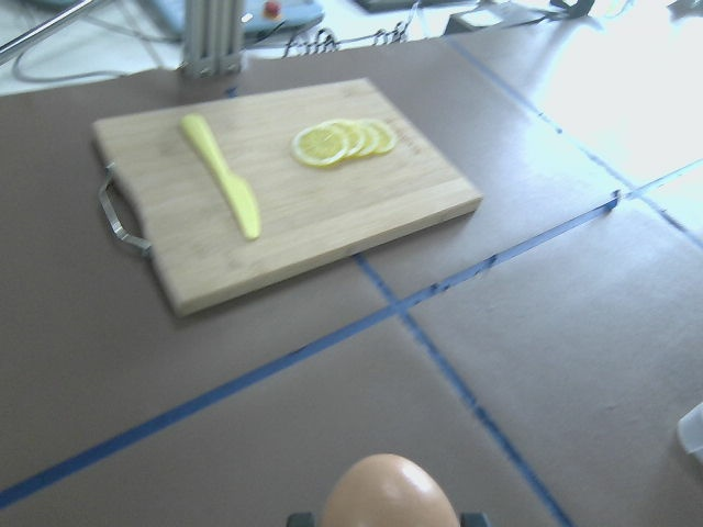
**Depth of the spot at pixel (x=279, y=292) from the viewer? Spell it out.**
Seventeen inches.

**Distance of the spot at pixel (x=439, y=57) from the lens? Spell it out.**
Thirty-one inches.

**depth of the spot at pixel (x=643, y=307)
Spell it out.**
Twenty inches.

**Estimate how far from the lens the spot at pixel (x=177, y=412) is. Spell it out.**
Fourteen inches.

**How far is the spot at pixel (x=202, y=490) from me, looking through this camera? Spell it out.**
Twelve inches.

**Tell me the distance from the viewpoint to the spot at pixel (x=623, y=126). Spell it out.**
Thirty inches.

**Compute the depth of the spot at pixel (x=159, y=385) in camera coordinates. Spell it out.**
Fourteen inches.

